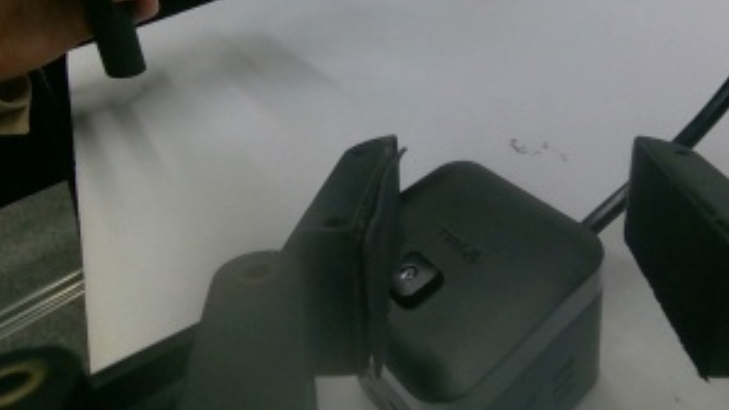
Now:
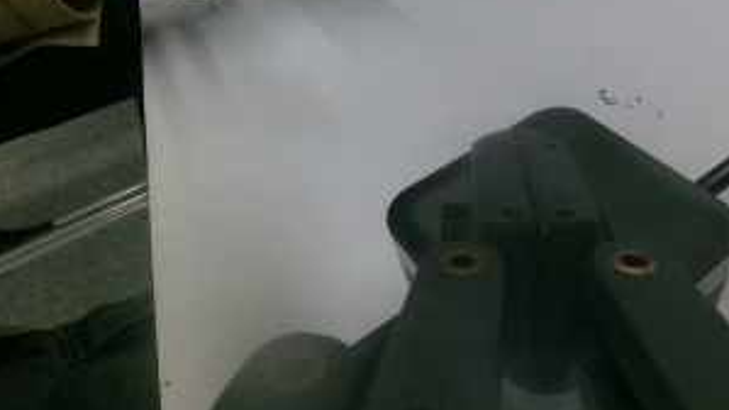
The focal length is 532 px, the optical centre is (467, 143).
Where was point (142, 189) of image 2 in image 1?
[77, 276]
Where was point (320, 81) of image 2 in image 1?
[254, 152]
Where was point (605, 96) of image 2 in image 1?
[516, 145]
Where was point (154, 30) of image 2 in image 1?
[86, 115]
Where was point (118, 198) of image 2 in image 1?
[50, 290]
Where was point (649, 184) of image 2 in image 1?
[528, 222]
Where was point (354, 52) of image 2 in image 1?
[286, 122]
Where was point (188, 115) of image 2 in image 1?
[124, 196]
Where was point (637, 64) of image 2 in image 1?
[543, 113]
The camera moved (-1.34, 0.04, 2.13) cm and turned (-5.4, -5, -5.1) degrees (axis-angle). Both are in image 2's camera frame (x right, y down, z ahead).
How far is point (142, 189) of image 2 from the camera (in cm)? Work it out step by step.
In image 1: (77, 276)
Lens distortion: small
Corrected for the turn = (77, 276) rotated by (5.4, 5, 5.1) degrees = (142, 187)
Disparity in y = 187 − 189 = -2 px, too small to triangulate
Depth by eye ≈ 137.8 cm
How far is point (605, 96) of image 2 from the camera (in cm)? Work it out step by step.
In image 1: (516, 145)
Lens distortion: small
Corrected for the turn = (516, 145) rotated by (5.4, 5, 5.1) degrees = (565, 101)
Disparity in x = 565 − 605 = -40 px
Pixels from centre = 565 − 467 = 98 px
Depth = (focal length × move right − pixels from centre × move ahead) / disparity = (532 × (-1.34) − 98 × 2.13) / (-40) = (-712.88 − 208.74) / (-40) = -921.62 / (-40) = 23.0 cm
